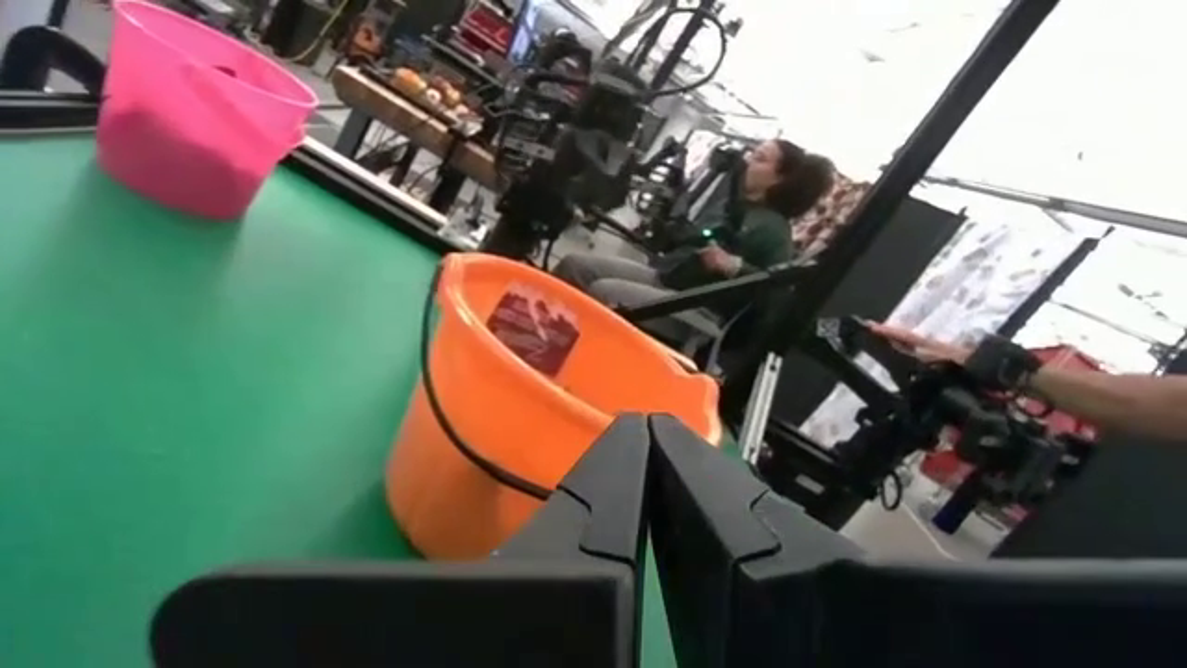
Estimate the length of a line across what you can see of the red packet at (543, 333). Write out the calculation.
True size ≈ 5.7 cm
Opposite edges: (498, 306), (571, 350)
Size in pixels = √((571 − 498)² + (350 − 306)²) = 85 px
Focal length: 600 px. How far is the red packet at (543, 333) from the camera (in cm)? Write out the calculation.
Distance from the camera = focal length × true size / size in pixels = 600 × 5.7 / 85 = 40.2 cm
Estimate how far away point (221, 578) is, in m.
0.035
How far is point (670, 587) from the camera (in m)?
0.086
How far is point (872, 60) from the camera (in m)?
4.719
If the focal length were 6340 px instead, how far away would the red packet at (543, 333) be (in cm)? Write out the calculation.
Distance from the camera = focal length × true size / size in pixels = 6340 × 5.7 / 85 = 425.2 cm
